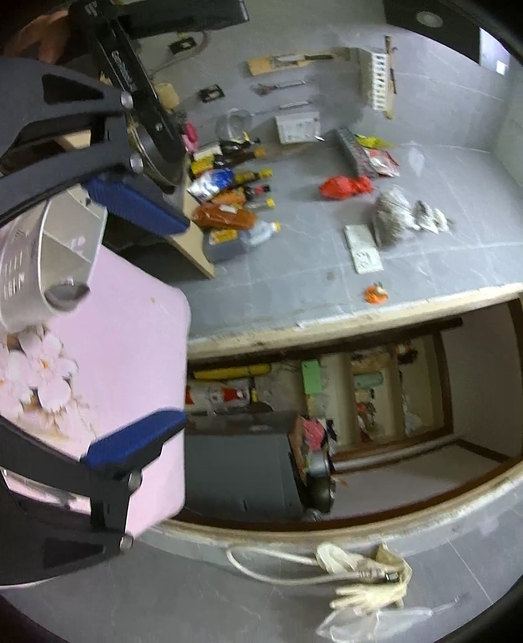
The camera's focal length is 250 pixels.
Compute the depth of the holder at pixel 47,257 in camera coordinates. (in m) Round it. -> Roughly 0.18 meters
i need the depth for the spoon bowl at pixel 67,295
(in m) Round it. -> Roughly 0.16 meters
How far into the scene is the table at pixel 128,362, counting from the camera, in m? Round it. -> Roughly 0.37 meters
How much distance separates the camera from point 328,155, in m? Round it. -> Roughly 0.85 meters
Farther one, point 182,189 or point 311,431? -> Point 311,431
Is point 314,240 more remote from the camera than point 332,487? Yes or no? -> No
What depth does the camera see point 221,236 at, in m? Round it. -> Roughly 0.76 meters
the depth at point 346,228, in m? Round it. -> Roughly 0.75 meters
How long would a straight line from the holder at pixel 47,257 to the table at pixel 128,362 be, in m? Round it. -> Roughly 0.24 meters
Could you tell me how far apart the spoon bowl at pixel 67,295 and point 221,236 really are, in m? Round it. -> Roughly 0.65 meters
